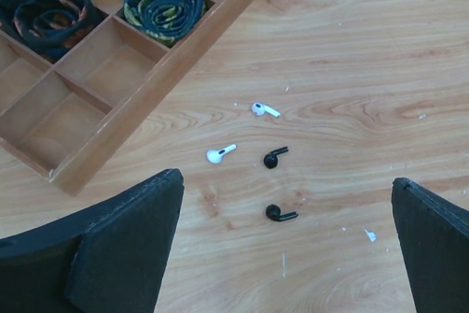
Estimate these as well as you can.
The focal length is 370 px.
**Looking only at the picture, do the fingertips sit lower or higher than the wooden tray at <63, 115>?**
In the picture, the fingertips appear lower than the wooden tray at <63, 115>.

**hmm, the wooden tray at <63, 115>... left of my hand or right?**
Left, no doubt.

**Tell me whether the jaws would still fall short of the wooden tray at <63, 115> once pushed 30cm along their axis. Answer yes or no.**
No

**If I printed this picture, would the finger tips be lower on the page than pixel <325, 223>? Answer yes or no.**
No.

